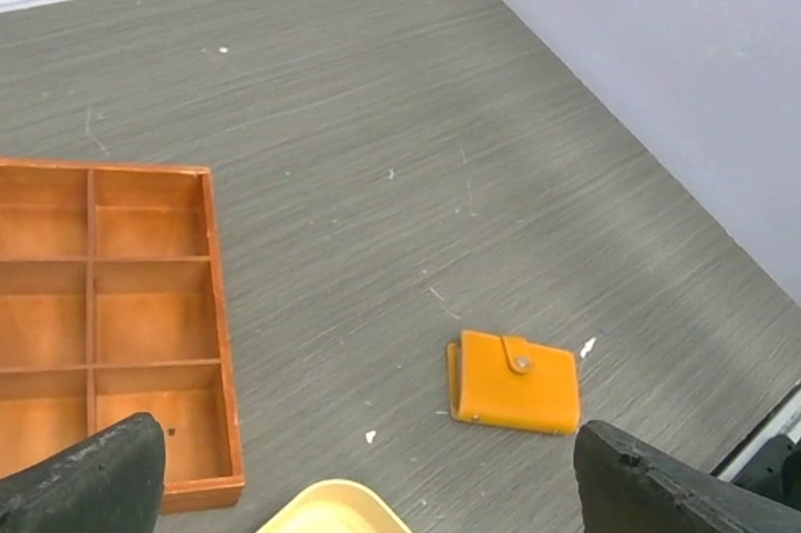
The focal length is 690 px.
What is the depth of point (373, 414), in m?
0.535
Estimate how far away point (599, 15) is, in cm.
80.7
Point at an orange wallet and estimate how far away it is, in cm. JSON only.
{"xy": [511, 374], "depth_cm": 56.6}
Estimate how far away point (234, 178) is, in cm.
60.5
